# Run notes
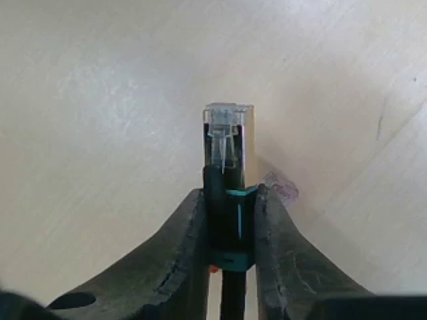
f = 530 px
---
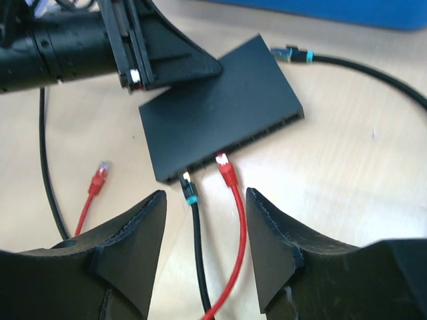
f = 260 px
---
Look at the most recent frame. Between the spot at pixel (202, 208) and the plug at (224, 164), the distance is 51 mm.
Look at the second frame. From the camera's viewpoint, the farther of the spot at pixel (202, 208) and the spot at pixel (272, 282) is the spot at pixel (202, 208).
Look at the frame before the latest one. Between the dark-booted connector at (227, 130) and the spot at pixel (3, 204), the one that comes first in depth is the dark-booted connector at (227, 130).
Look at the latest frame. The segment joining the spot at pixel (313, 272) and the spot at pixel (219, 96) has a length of 239 mm.
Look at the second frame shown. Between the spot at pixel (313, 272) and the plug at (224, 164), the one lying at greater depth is the plug at (224, 164).
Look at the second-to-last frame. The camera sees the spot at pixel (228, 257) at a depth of 134 mm.
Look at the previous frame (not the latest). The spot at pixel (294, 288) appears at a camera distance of 79 mm.
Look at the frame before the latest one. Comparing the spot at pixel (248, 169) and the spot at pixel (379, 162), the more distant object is the spot at pixel (379, 162).
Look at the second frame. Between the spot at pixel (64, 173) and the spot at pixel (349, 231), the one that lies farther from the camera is the spot at pixel (64, 173).
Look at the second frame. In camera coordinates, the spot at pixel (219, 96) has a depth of 270 mm.
